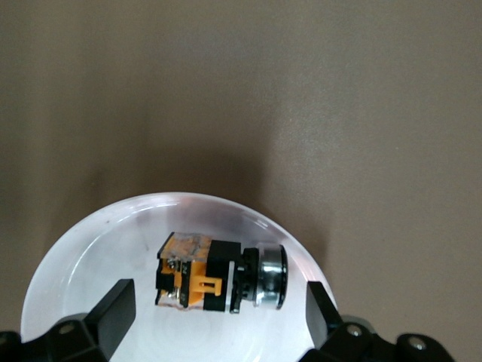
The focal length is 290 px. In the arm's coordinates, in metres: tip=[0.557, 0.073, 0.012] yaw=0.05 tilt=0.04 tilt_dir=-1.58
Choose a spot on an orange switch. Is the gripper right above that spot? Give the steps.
Orange switch: at (218, 275)
Spot straight below the gripper: (223, 288)
Error right in the image ≈ 0.000 m
Error up in the image ≈ 0.019 m
Image right, in the arm's axes = (cos(yaw), sin(yaw)) = (cos(0.05), sin(0.05)) = (0.999, 0.050)
Image up, in the arm's axes = (-sin(yaw), cos(yaw)) = (-0.050, 0.999)
Move = error right * image right + error up * image up = 0.000 * (0.999, 0.050) + 0.019 * (-0.050, 0.999) = (-0.001, 0.019) m
New position = tip + move = (0.557, 0.073) + (-0.001, 0.019) = (0.556, 0.092) m
Distance to move = sqrt((-0.001)^2 + 0.019^2) = 0.019 m
Lined up (within 0.02 m)? 0.019 < 0.02, so yes
